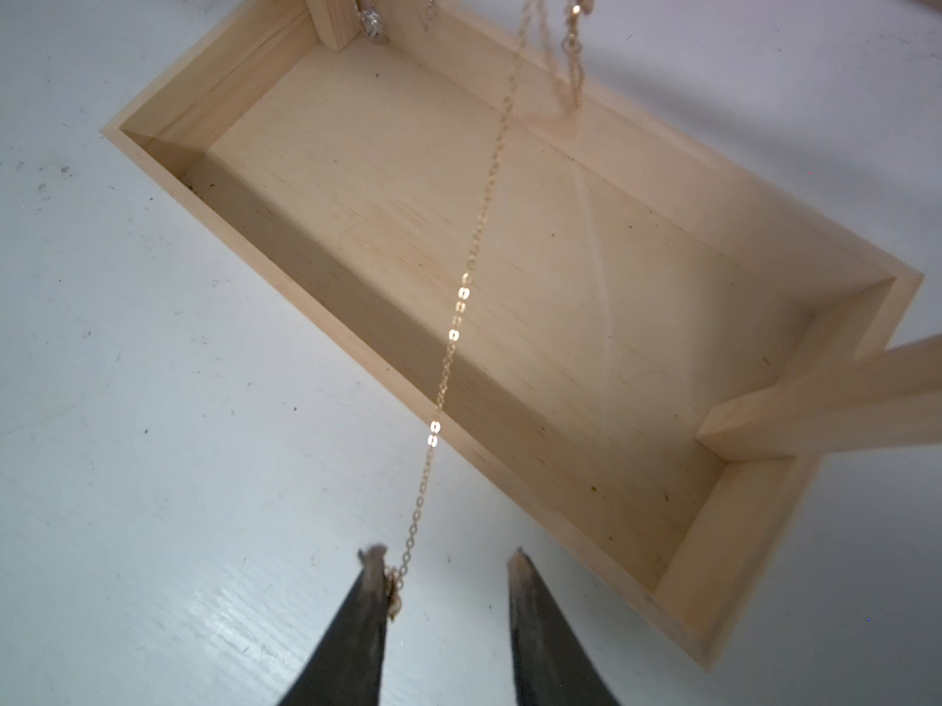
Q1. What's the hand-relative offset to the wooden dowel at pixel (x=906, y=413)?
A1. Right: 104 mm, up: 36 mm, forward: 12 mm.

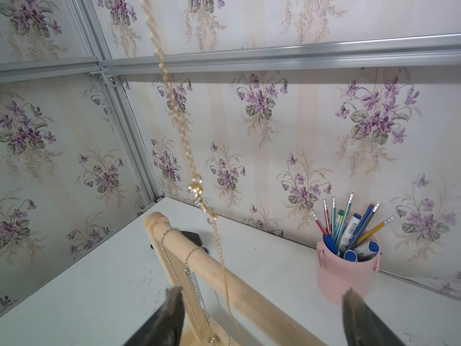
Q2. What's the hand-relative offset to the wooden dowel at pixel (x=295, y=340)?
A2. Right: 22 mm, down: 51 mm, forward: 13 mm.

